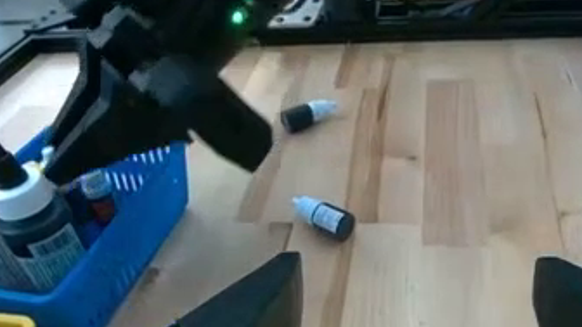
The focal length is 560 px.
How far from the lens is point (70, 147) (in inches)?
12.49

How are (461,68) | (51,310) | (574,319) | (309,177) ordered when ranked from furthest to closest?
(461,68), (309,177), (51,310), (574,319)

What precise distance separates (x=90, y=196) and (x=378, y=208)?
0.192 meters

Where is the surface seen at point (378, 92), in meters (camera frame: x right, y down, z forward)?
(0.081, -0.065, 0.510)

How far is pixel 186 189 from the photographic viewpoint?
40.7 cm

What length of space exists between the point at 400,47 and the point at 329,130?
16.0cm

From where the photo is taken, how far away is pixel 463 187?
0.386 metres

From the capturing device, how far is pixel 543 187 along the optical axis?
37.2 centimetres

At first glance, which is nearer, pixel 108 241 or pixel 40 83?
pixel 108 241

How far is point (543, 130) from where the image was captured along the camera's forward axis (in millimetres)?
423

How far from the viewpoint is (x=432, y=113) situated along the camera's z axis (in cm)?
46.9

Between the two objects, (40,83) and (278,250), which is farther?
(40,83)

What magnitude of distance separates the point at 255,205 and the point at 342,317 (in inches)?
4.82

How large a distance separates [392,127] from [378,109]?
3.0cm

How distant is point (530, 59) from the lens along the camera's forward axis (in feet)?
1.699

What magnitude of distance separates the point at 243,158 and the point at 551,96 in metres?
0.310

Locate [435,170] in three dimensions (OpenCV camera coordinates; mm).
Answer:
(107, 5, 406)

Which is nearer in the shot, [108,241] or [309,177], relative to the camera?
[108,241]

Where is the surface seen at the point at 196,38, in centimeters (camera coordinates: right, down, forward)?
(-4.8, -6.5, 30.6)

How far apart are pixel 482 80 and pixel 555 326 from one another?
0.442 metres

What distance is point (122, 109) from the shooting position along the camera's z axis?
1.012 ft

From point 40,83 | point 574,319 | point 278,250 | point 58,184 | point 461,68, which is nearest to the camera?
point 574,319

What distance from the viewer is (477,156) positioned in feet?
1.348
